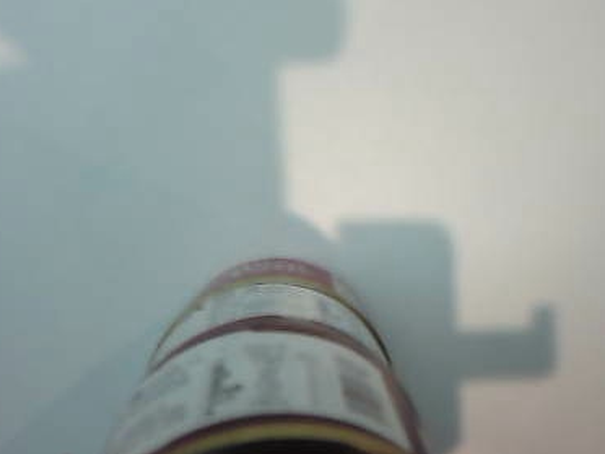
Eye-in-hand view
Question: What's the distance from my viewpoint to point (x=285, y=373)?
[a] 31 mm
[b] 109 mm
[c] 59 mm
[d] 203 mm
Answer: b

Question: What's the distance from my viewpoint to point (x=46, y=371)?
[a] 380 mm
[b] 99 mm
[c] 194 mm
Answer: c

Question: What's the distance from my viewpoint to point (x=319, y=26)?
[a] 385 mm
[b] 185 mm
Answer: b

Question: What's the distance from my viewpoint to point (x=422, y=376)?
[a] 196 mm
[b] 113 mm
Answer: a

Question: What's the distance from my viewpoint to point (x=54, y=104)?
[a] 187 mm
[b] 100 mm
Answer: a

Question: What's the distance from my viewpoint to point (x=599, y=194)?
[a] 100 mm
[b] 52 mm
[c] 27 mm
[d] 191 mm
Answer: d

